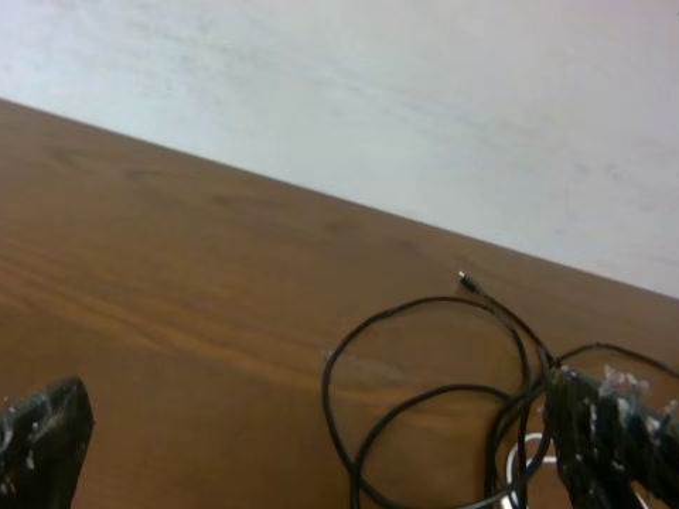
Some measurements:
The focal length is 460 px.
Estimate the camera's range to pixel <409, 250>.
544 millimetres

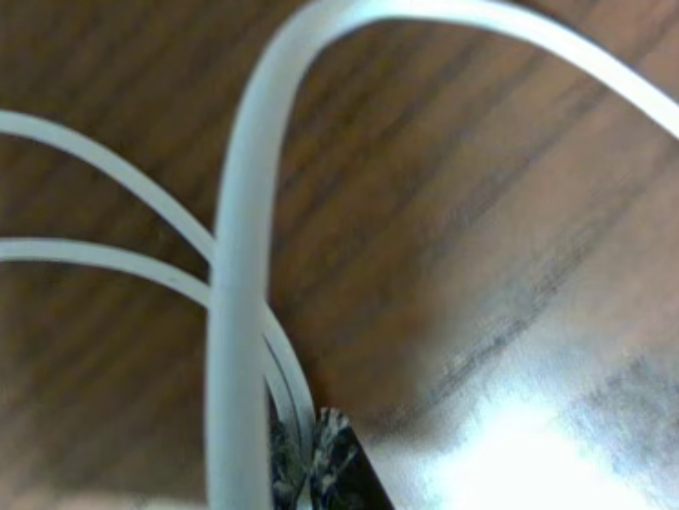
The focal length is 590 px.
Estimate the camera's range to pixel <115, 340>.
89 millimetres

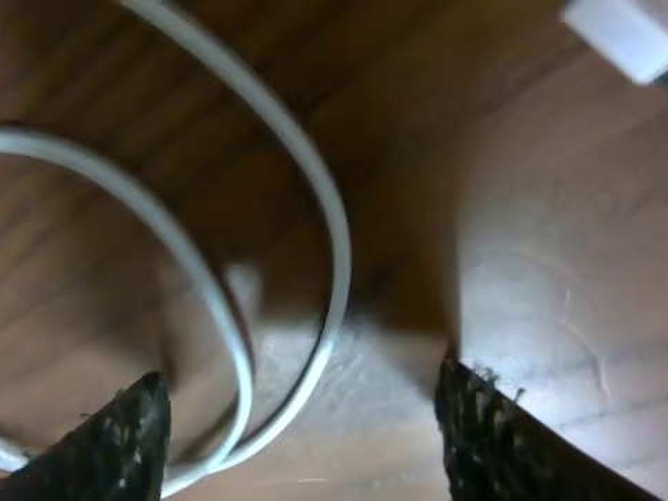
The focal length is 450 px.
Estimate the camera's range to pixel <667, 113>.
72 millimetres

